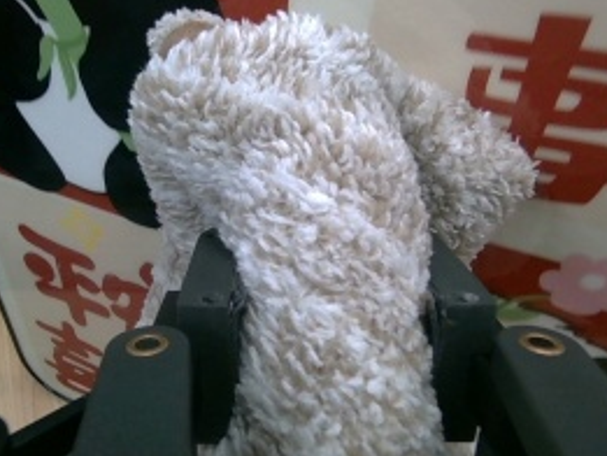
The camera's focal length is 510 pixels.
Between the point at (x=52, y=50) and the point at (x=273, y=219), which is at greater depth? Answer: The point at (x=52, y=50)
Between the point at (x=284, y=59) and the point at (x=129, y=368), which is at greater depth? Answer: The point at (x=284, y=59)
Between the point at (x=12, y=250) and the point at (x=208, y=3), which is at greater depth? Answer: The point at (x=12, y=250)
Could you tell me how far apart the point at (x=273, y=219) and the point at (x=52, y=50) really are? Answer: About 110 mm
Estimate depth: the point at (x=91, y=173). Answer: About 171 mm
